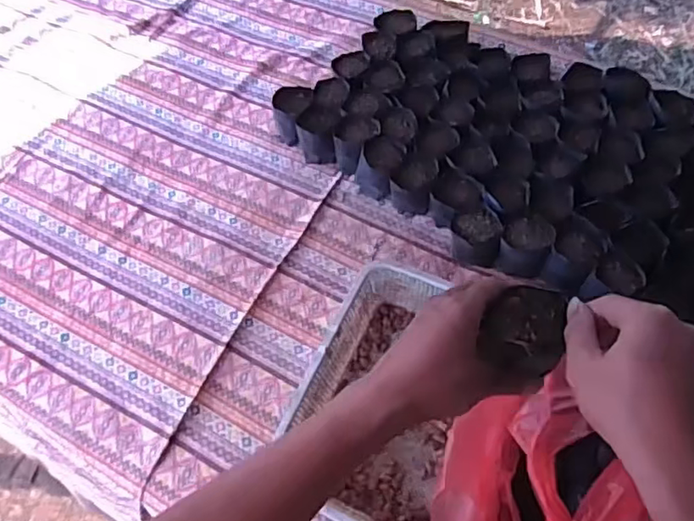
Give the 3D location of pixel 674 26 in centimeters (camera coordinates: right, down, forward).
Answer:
(136.6, -97.6, 234.5)

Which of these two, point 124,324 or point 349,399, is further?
point 124,324

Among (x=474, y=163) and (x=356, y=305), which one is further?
(x=474, y=163)

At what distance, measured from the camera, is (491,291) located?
0.445m

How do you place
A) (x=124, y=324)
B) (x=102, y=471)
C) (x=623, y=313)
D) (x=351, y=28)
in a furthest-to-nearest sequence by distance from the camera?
(x=351, y=28) → (x=124, y=324) → (x=102, y=471) → (x=623, y=313)

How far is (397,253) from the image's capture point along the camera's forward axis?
0.826 metres

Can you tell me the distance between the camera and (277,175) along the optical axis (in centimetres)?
90.2

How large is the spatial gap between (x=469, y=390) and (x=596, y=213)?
0.443m

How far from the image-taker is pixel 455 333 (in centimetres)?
41.2

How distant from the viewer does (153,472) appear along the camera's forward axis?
70.3cm

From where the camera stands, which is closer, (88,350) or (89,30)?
(88,350)

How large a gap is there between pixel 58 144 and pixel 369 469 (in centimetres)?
71.8

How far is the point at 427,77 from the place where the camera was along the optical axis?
90.0cm

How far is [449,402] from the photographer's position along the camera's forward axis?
39.6cm

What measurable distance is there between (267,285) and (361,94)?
32.8 centimetres

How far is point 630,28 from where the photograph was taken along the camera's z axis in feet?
7.771

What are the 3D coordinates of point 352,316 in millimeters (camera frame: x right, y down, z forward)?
(8, 68, 718)

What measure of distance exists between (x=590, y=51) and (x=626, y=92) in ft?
5.632

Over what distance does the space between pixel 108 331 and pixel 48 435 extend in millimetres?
145

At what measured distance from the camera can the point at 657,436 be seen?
324mm

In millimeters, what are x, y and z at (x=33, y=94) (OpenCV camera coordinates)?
(-551, -294, 1021)

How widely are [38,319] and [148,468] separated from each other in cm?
27.6

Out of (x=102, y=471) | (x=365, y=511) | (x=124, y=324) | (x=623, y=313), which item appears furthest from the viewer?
(x=124, y=324)
